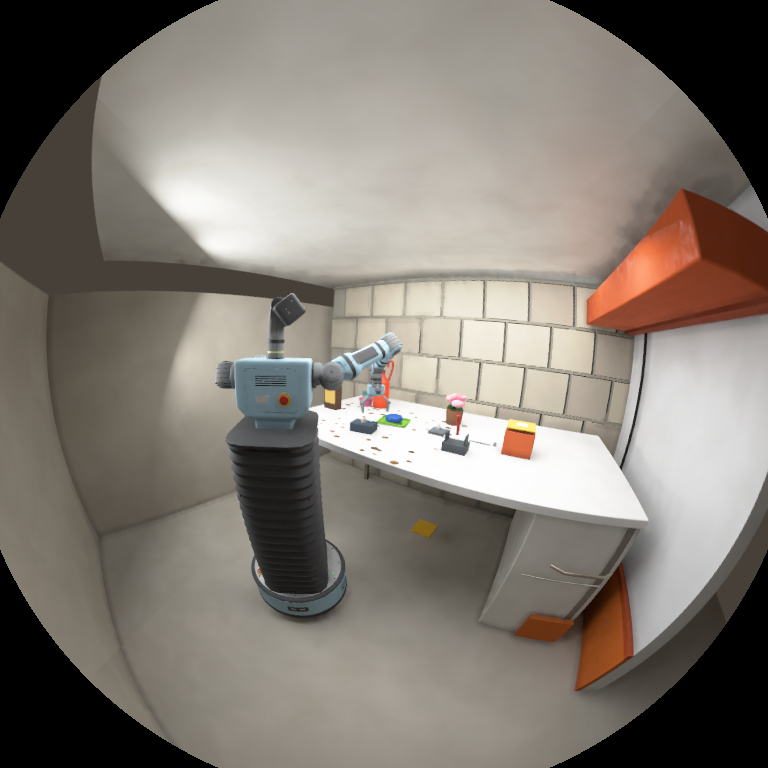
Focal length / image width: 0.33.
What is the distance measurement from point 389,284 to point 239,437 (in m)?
1.822

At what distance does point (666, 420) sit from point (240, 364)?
1.857 m

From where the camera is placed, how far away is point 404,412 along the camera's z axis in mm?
1762

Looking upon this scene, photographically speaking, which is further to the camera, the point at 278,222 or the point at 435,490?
the point at 435,490

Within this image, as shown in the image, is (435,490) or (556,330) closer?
(556,330)

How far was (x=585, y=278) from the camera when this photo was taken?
128.8cm

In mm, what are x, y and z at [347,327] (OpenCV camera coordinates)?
(-360, -557, 2427)

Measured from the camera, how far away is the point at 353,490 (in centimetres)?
217.1

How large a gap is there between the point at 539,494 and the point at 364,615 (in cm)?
106.2

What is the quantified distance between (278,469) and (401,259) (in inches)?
61.17

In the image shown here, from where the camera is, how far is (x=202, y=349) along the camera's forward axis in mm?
1539

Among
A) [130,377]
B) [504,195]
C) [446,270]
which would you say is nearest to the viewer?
[504,195]

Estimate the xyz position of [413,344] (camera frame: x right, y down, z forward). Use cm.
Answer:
(24.4, -32.7, 206.1)

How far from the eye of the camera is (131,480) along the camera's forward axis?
1061 mm

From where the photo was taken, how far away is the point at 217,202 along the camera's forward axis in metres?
0.705

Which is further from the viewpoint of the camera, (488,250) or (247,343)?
(247,343)

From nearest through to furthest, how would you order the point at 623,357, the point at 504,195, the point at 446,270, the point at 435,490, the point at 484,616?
the point at 504,195 → the point at 484,616 → the point at 623,357 → the point at 446,270 → the point at 435,490

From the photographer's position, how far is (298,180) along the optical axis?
67.3 cm

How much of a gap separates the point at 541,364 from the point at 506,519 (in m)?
1.282

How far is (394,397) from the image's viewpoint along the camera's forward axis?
2.222 m

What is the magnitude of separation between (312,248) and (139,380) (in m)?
1.498

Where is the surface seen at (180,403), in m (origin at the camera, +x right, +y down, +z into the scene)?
(-1.497, 0.143, 1.429)

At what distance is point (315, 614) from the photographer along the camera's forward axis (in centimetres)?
83.2
